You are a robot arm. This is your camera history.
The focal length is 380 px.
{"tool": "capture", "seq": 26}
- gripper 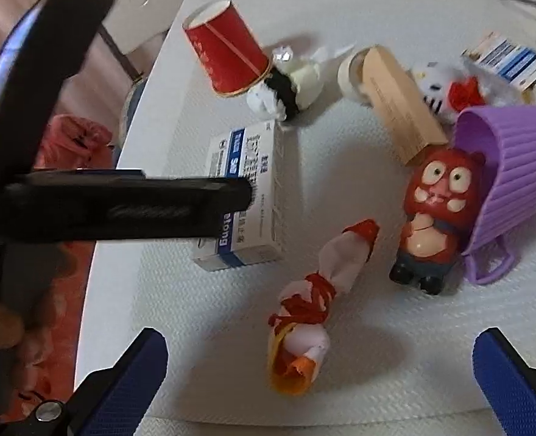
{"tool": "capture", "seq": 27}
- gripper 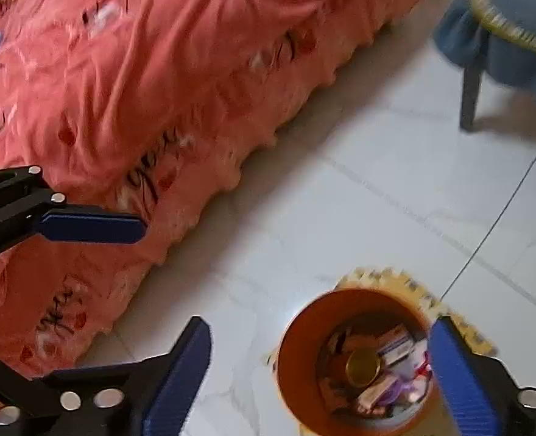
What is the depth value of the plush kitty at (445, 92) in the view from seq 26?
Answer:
Approximately 21.6 cm
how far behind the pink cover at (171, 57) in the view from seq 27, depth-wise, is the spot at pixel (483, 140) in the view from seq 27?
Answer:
Approximately 19.7 cm
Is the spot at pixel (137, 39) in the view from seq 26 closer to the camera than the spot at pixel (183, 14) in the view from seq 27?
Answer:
Nope
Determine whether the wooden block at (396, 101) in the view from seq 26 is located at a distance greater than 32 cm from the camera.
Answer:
Nope
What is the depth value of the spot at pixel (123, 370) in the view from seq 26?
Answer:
Approximately 9.0 cm
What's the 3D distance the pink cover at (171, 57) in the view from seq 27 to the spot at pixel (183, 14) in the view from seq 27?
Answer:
Approximately 9.2 cm
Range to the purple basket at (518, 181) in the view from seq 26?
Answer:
Approximately 14.0 cm
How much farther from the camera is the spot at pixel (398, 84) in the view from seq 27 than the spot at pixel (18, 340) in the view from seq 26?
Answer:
89.0 cm
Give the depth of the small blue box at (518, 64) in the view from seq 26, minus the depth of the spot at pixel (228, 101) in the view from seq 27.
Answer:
-62.3 cm
